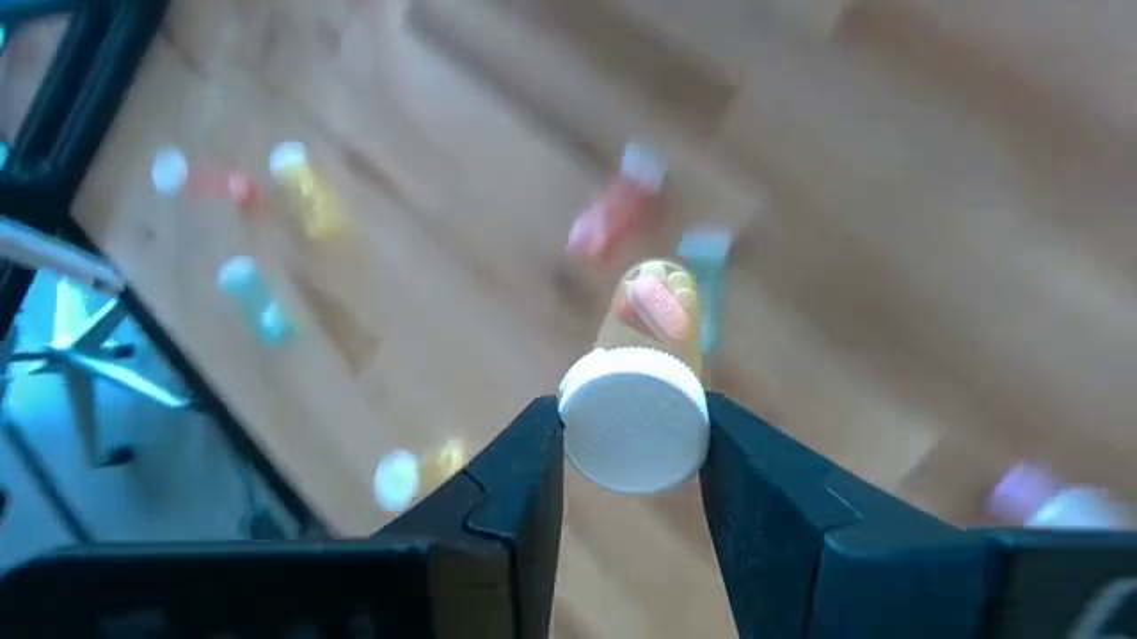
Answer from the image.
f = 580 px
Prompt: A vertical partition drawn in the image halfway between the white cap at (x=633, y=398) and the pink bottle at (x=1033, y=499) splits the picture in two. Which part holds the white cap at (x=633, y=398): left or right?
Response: Left

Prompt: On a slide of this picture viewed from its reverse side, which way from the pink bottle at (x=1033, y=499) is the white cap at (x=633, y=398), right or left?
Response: Right

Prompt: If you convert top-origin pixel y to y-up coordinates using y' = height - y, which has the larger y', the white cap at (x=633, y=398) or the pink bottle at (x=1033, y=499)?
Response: The white cap

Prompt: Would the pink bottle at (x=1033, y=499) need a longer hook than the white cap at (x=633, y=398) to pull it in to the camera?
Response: Yes

